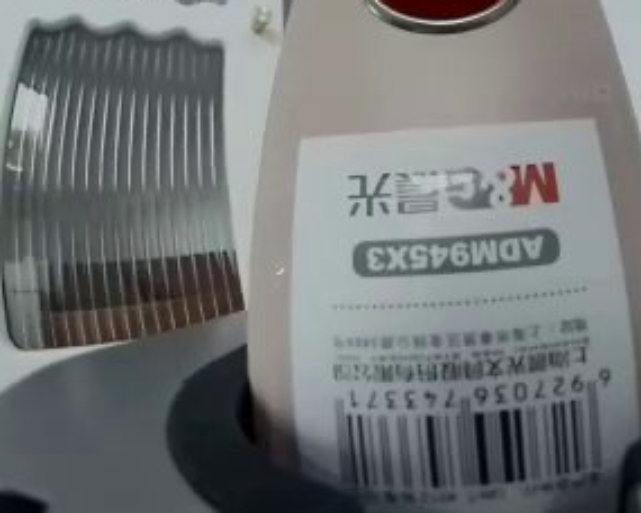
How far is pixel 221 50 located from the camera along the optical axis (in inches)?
11.63

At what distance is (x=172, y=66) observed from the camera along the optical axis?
0.288 meters

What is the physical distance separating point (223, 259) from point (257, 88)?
0.502 ft

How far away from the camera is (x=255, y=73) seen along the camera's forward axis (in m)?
0.306

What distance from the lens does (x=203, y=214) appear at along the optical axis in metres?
0.297

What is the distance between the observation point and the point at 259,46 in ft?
1.008

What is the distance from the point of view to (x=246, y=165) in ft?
0.992

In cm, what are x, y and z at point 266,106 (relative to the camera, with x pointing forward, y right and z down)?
(30.9, -5.7, -13.2)

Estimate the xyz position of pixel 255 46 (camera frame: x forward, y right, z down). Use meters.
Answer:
(0.305, -0.077, -0.193)

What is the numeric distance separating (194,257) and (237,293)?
4.4cm

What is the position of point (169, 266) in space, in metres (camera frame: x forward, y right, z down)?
(0.294, -0.119, 0.012)

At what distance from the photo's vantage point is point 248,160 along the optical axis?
30.3 centimetres

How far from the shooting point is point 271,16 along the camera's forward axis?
12.16 inches

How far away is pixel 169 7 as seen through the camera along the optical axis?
28.3 cm
